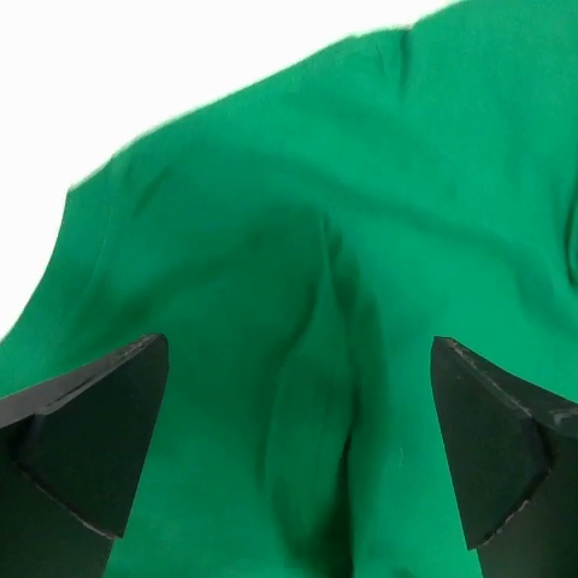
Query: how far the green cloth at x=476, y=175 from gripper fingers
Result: The Euclidean distance from the gripper fingertips to the green cloth at x=476, y=175 is 0.115 meters.
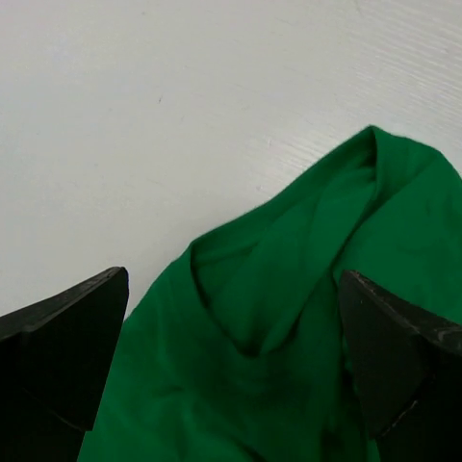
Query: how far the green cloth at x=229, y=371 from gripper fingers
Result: The Euclidean distance from the gripper fingertips to the green cloth at x=229, y=371 is 0.135 meters.
